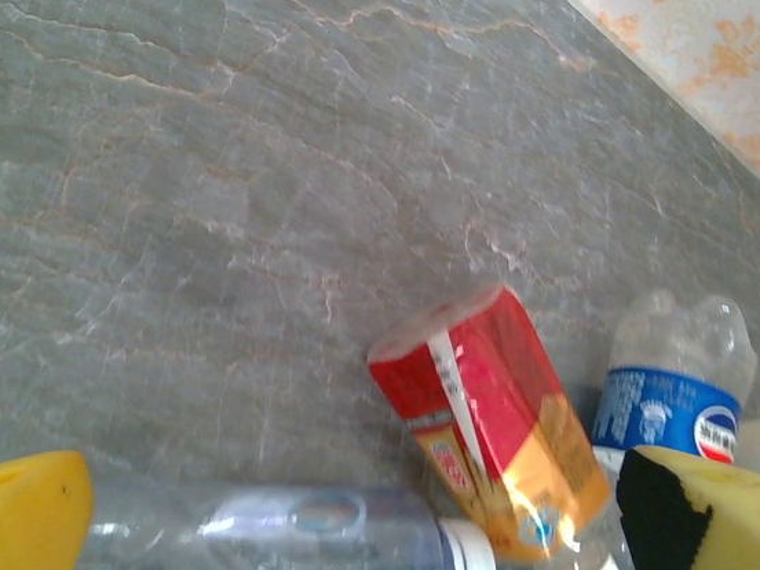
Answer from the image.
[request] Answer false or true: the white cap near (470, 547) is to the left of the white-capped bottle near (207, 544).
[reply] False
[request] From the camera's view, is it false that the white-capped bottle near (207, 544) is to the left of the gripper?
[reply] No
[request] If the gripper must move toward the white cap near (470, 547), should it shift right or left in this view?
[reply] Right
